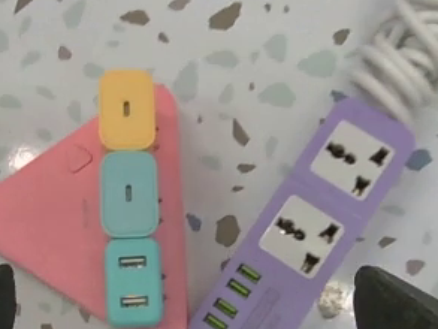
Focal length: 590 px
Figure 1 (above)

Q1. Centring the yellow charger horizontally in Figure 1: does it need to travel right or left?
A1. Right

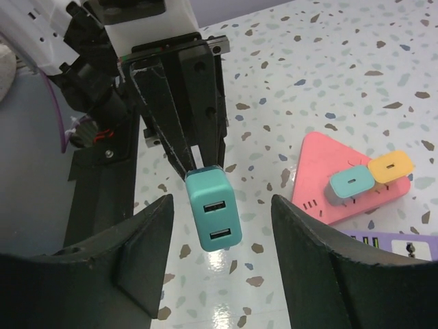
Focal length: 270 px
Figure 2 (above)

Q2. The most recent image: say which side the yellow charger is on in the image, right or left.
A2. Right

